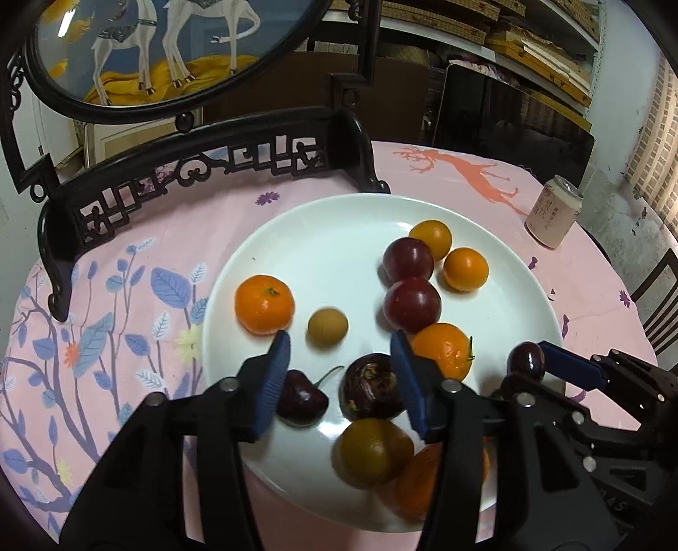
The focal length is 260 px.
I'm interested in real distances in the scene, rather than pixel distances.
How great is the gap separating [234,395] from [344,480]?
8.5cm

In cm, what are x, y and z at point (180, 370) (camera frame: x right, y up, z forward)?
(-10.4, -6.7, 13.9)

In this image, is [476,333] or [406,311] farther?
[476,333]

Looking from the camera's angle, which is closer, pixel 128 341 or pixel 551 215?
pixel 128 341

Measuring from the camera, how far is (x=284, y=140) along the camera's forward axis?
0.257 meters

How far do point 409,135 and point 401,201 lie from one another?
2.756 feet

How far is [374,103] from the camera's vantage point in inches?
31.98

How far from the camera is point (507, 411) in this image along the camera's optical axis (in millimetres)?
61

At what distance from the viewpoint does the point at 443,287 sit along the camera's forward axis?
0.205 metres

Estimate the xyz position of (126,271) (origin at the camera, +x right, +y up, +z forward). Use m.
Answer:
(-0.195, -0.002, 0.181)

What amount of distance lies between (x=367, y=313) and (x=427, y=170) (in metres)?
0.276

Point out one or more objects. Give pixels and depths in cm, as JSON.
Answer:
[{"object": "carved black wooden stand", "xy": [204, 165], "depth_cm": 23.3}, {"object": "white plate", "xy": [322, 237], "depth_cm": 21.7}, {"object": "drink can", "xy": [553, 218], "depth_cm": 25.0}, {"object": "small tan fruit", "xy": [327, 327], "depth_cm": 14.8}]

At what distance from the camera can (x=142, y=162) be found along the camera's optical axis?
17.7cm

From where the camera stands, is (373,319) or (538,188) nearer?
(373,319)

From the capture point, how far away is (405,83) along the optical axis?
0.757 m

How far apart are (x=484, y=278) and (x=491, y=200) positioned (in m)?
0.208

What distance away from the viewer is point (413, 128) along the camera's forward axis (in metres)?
0.885

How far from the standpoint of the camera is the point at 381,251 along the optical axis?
22.4 centimetres
